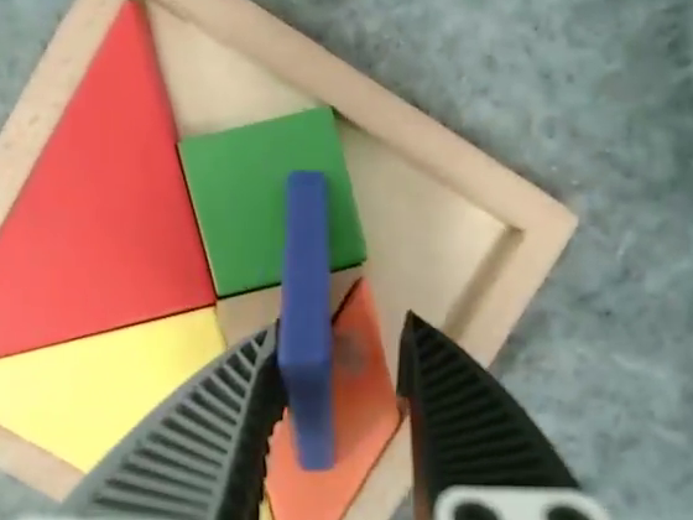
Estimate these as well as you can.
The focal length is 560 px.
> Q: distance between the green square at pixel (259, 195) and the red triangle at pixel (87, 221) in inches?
Estimated: 1.5 in.
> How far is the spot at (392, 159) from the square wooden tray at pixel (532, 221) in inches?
1.4 in
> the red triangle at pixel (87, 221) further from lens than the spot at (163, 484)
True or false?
True
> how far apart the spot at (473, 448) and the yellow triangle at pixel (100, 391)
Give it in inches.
It's about 3.4 in.
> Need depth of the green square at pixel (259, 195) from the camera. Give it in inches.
Somewhere near 5.0 in.
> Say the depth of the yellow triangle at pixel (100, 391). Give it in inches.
Roughly 5.1 in from the viewpoint.
